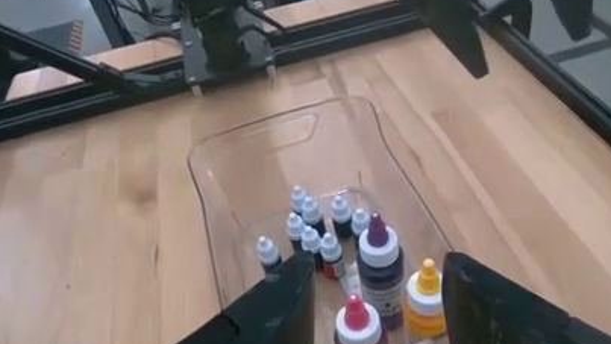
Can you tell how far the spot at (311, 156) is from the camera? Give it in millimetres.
571 mm
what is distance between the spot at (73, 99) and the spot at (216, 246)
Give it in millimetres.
370 mm
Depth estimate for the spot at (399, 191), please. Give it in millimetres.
508 mm
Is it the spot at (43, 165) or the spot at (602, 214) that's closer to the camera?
The spot at (602, 214)
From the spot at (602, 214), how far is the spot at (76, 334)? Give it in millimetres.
498 mm
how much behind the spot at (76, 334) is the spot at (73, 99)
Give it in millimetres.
271 mm
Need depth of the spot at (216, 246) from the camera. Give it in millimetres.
496 mm
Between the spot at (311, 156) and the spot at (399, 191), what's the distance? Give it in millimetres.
117 mm
